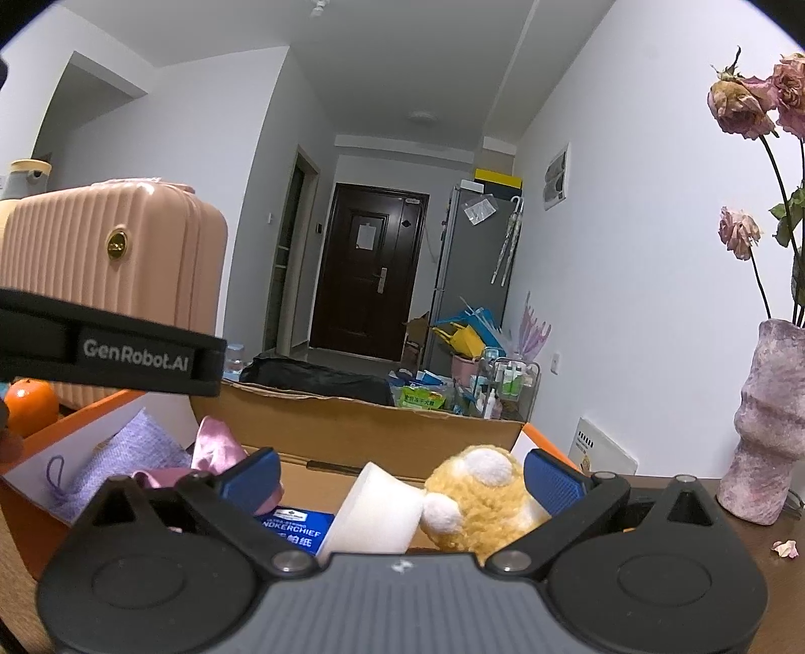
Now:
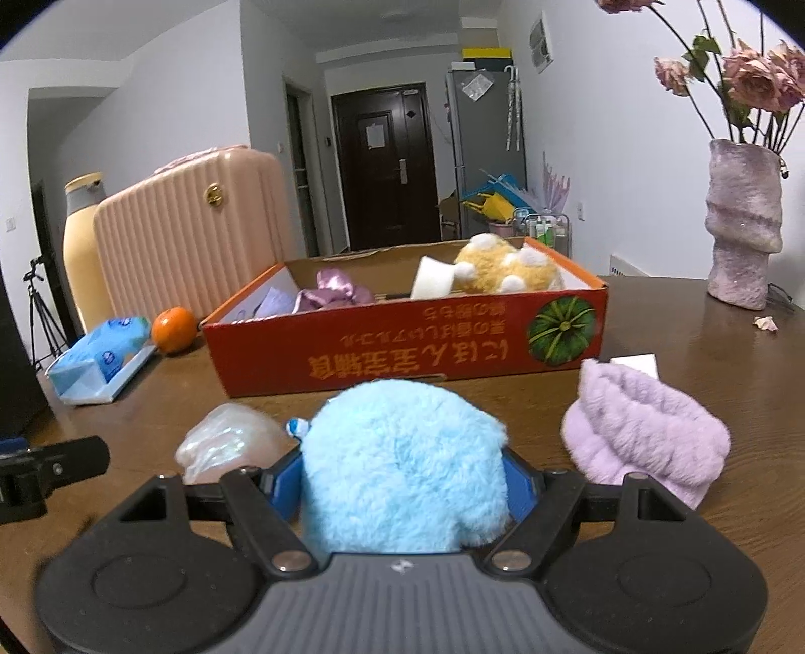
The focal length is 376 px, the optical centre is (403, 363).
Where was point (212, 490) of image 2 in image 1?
on the gripper
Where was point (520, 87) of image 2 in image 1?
[522, 220]
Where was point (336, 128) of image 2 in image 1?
[331, 217]
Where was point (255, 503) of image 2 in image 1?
on the gripper
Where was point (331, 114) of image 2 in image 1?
[331, 201]
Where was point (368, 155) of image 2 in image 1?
[352, 254]
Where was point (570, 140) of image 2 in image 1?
[562, 286]
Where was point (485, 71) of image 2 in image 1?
[492, 196]
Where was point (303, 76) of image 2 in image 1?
[317, 154]
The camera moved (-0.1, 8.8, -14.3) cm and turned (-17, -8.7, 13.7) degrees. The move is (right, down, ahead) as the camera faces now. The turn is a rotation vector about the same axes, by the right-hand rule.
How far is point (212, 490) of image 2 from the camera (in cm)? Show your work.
In image 1: it moves with the camera, so can't triangulate
Estimated depth ≈ 8.6 cm
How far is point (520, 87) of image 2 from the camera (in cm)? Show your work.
In image 1: (522, 220)
Lens distortion: too large to triangulate
Estimated depth ≈ 210.3 cm
